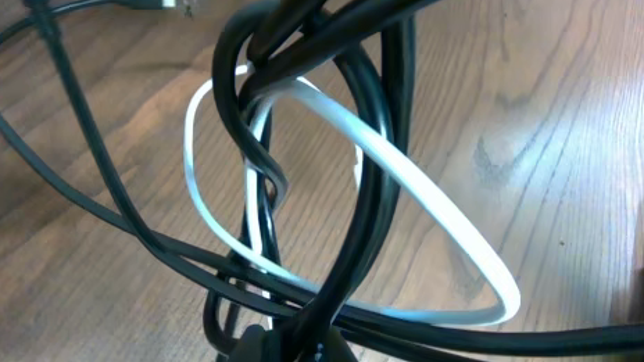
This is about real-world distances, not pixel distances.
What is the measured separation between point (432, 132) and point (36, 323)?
279 millimetres

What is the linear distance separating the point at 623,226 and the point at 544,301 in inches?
5.62

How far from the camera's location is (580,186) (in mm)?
411

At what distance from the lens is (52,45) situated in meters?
0.227

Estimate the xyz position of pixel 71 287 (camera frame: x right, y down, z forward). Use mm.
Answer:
(-115, 49, 198)

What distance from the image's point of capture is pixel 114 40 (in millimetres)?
250

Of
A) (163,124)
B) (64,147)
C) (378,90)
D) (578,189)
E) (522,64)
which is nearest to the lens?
(378,90)

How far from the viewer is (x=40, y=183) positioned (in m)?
0.207

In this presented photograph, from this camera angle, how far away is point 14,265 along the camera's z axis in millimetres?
190

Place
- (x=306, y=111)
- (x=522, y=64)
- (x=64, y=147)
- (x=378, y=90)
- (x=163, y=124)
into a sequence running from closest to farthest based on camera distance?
(x=378, y=90), (x=64, y=147), (x=163, y=124), (x=306, y=111), (x=522, y=64)

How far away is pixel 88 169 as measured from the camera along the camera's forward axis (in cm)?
21.9

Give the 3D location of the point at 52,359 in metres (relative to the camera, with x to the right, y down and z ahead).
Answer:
(-0.117, 0.077, 0.185)

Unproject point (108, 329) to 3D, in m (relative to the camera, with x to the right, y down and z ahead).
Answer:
(-0.098, 0.068, 0.199)

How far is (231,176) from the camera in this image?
10.05 inches

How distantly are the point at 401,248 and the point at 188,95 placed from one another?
0.537 feet

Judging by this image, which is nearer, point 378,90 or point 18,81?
point 378,90

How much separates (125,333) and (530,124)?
14.32 inches

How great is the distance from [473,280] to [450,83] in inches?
6.30

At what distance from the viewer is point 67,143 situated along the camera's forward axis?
0.219 meters

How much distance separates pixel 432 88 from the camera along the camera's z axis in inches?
14.30

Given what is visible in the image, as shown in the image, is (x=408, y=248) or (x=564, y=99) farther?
(x=564, y=99)

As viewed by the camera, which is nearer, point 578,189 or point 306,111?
point 306,111

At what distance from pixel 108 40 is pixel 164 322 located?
159 mm
